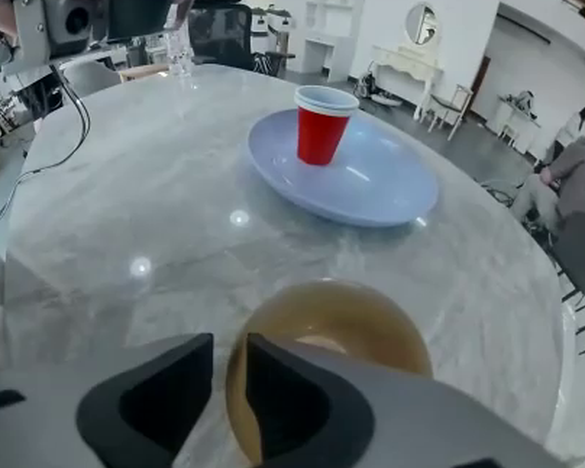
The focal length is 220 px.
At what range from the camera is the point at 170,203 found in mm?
212

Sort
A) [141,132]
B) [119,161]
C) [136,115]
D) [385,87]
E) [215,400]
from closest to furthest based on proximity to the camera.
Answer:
[215,400] < [119,161] < [141,132] < [136,115] < [385,87]

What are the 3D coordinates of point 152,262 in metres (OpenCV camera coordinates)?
(-0.122, 0.027, 0.166)

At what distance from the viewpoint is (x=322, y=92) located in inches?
10.03

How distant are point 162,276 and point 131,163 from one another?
0.650 ft

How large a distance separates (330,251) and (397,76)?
12.797ft

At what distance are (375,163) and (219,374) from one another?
12.70 inches

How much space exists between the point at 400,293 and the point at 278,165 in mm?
198

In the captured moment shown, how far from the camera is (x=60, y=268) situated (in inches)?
5.28

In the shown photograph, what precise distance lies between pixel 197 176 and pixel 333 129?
0.172m

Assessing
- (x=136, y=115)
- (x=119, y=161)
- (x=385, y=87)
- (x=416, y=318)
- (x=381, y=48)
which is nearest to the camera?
(x=416, y=318)

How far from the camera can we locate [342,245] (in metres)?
0.220

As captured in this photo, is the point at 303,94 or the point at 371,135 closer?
the point at 303,94

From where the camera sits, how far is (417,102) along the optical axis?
114.56 inches

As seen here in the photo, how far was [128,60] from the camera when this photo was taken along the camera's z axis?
1.660 meters

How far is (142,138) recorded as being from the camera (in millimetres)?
284

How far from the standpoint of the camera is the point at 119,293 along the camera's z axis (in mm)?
142

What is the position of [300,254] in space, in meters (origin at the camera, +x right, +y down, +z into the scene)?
(0.008, 0.019, 0.205)

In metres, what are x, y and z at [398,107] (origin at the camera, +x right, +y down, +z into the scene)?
(1.675, -1.828, 3.004)

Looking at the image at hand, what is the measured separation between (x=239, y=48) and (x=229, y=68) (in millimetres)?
962

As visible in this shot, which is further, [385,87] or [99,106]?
[385,87]

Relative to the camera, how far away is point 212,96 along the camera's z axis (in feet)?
1.388

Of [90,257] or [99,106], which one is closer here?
[90,257]
